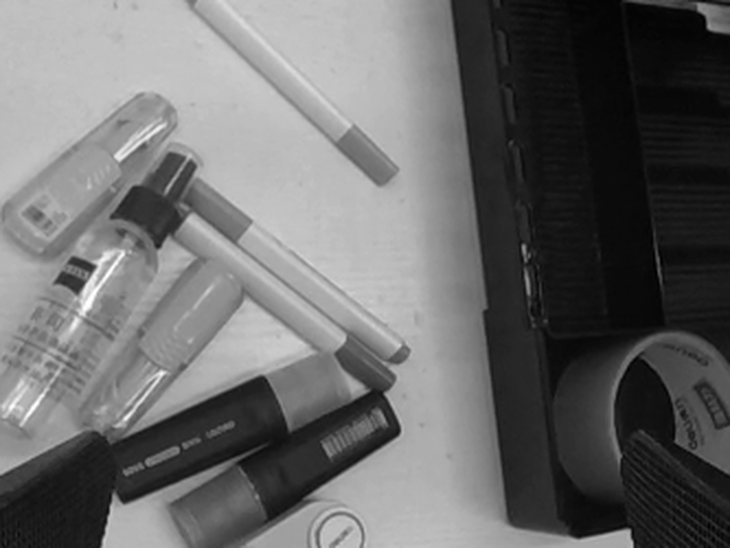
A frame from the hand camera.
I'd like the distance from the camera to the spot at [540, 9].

457 mm.

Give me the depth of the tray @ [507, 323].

393 mm.

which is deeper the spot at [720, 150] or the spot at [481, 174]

The spot at [720, 150].

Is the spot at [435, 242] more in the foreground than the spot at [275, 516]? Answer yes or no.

No.

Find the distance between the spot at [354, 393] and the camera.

384 mm.

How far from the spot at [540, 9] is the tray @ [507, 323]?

175 mm.

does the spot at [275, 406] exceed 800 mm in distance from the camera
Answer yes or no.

No.

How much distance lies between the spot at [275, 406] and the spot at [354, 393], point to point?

44 mm.

